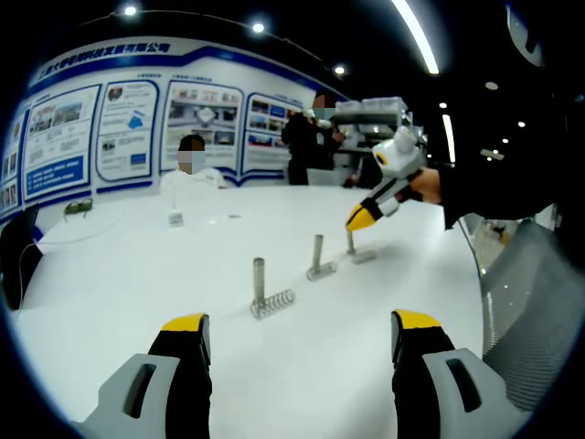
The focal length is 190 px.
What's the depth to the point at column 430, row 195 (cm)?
27.7 centimetres

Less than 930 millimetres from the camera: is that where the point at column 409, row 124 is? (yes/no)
no

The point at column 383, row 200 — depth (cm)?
29.1 centimetres

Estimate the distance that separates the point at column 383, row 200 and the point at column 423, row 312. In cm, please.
18.3 centimetres

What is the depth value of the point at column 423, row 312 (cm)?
19.1 centimetres

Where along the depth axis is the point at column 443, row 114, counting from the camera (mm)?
2811 millimetres

